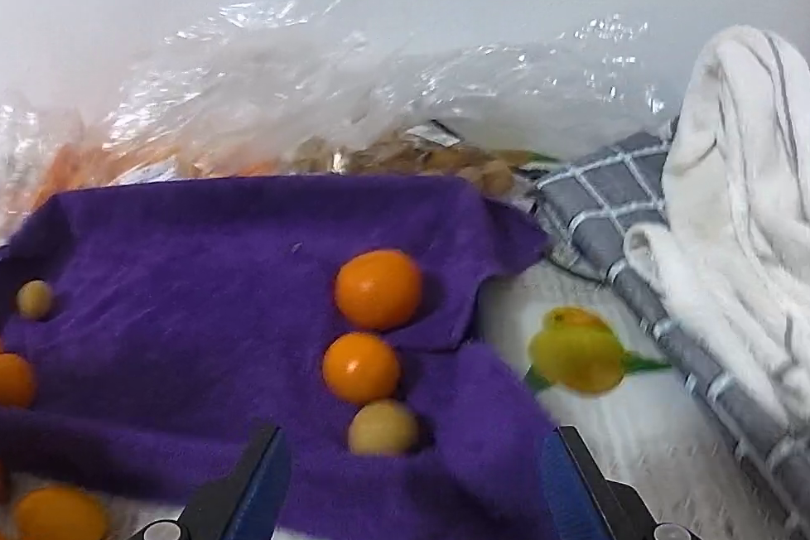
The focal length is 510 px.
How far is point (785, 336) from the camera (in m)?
0.184
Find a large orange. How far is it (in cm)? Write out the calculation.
Pixel: (376, 291)
Endpoints: (335, 290), (421, 290)
Size in the image = 421 - 335 = 86 px
Real size: about 4.3 cm
Distance = focal length * real size / size in the image = 510 * 4.3 / 86 = 25.5 cm
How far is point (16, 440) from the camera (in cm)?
17.6
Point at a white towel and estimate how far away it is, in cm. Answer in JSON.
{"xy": [800, 296], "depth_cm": 18.5}
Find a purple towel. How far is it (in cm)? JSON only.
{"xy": [192, 321], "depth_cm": 26.6}
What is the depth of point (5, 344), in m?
0.248
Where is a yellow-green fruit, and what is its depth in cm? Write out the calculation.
Pixel: (386, 426)
Endpoints: (349, 427), (417, 427)
Size in the image = 417 - 349 = 68 px
Real size: about 2.6 cm
Distance = focal length * real size / size in the image = 510 * 2.6 / 68 = 19.5 cm
